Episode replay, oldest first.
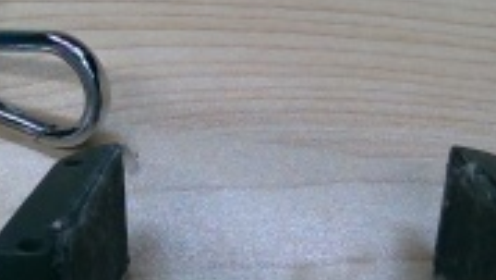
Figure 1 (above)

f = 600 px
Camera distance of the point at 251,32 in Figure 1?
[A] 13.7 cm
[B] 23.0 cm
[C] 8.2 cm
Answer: [A]
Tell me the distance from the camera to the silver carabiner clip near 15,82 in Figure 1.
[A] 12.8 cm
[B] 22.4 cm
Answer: [A]
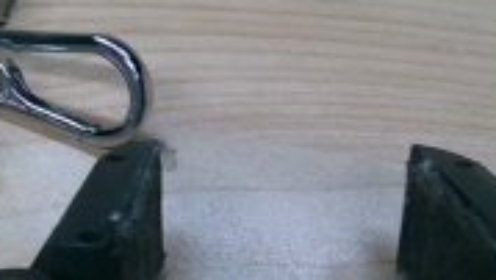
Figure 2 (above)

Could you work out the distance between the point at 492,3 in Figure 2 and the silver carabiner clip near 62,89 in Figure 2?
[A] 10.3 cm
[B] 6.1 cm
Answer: [A]
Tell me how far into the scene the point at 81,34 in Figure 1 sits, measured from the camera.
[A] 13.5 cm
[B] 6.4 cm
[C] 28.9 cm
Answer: [A]
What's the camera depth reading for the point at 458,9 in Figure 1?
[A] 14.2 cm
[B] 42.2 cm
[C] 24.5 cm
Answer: [A]
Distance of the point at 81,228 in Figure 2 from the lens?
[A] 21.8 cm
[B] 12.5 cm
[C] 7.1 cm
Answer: [C]
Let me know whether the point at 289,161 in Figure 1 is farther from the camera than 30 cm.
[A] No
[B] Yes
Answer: [A]
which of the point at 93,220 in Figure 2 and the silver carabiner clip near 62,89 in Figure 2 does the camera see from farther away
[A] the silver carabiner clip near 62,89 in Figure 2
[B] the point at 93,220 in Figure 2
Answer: [A]
